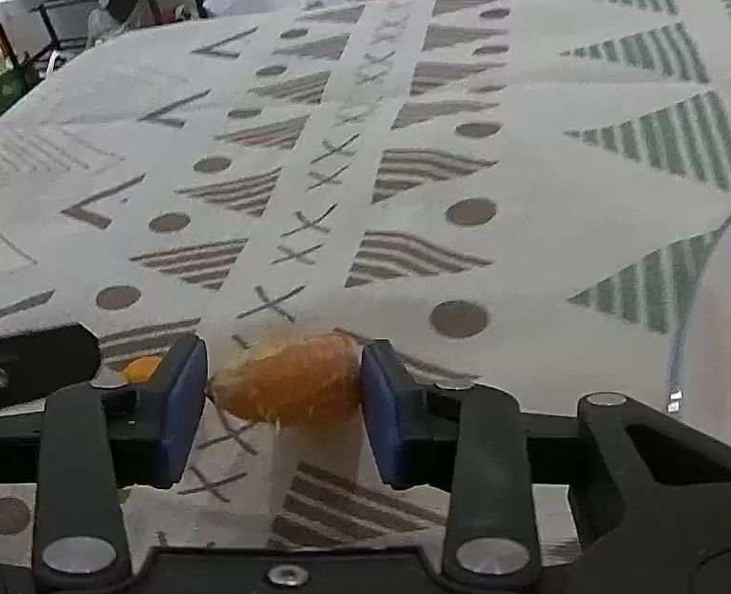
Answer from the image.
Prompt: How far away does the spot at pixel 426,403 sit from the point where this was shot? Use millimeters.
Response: 104 mm

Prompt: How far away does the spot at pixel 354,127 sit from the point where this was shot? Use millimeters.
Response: 309 mm

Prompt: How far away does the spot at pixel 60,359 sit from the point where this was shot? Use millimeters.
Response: 144 mm

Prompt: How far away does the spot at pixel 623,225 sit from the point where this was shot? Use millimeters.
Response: 231 mm

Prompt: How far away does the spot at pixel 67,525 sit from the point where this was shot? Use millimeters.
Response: 62 mm

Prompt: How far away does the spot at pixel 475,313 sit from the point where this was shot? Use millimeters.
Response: 221 mm

